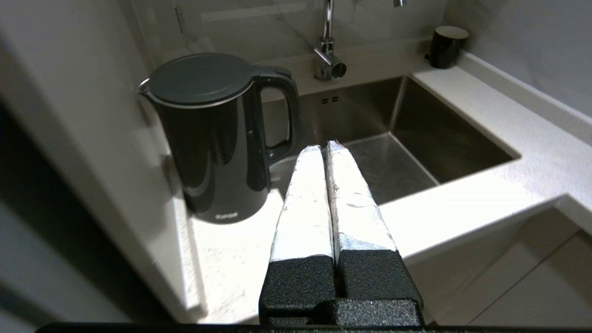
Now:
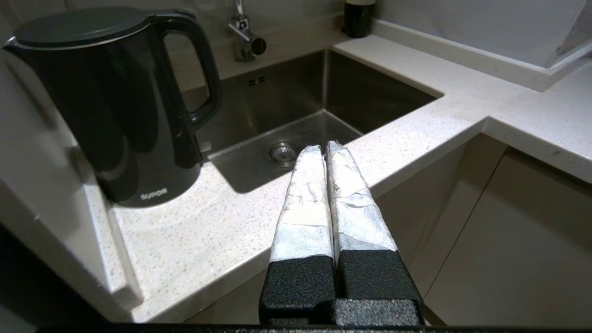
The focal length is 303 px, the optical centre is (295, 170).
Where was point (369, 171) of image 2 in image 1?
[423, 232]
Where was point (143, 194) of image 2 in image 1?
[217, 214]
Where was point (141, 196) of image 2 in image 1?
[216, 216]
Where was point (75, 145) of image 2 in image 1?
[169, 154]
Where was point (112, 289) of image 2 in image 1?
[188, 305]
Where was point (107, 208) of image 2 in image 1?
[188, 220]
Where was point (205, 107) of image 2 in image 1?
[282, 147]
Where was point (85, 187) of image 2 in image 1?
[174, 199]
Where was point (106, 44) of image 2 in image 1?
[217, 105]
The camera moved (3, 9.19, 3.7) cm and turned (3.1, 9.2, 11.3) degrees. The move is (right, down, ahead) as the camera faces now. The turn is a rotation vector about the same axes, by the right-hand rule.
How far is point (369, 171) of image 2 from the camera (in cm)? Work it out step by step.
In image 1: (423, 232)
Lens distortion: small
With the camera's turn undone = (423, 232) rotated by (-3.1, -9.2, -11.3) degrees = (381, 225)
Shift in y = 225 - 171 = 54 px
Pixels from centre = 225 - 170 = 55 px
Depth = (focal length · move down - pixels from centre · move ahead) / shift = (303 · 9.19 - 55 · 3.7) / 54 = (2784.57 - 203.5) / 54 = 2581.07 / 54 = 47.8 cm
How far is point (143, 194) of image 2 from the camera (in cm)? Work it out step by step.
In image 1: (217, 214)
Lens distortion: small
With the camera's turn undone = (217, 214) rotated by (-3.1, -9.2, -11.3) degrees = (174, 254)
Shift in y = 254 - 194 = 60 px
Pixels from centre = 254 - 170 = 84 px
Depth = (focal length · move down - pixels from centre · move ahead) / shift = (303 · 9.19 - 84 · 3.7) / 60 = (2784.57 - 310.8) / 60 = 2473.77 / 60 = 41.2 cm
